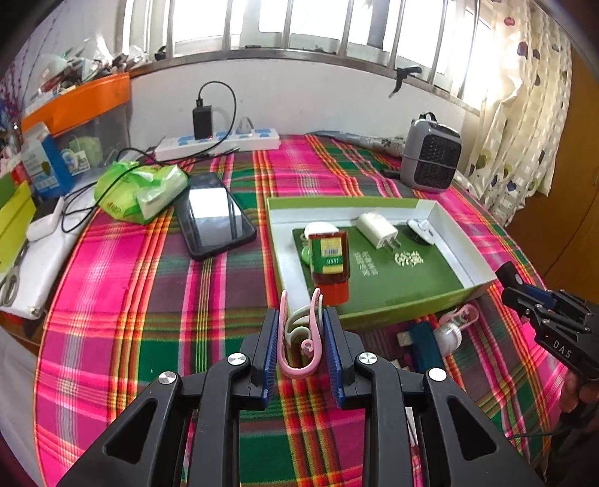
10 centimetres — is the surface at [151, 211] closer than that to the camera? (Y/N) N
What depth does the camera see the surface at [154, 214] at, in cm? 23.8
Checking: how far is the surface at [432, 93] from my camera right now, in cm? 45.8
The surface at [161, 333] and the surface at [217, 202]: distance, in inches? 6.7
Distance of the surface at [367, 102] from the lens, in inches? 18.9
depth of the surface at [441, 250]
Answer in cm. 26.2
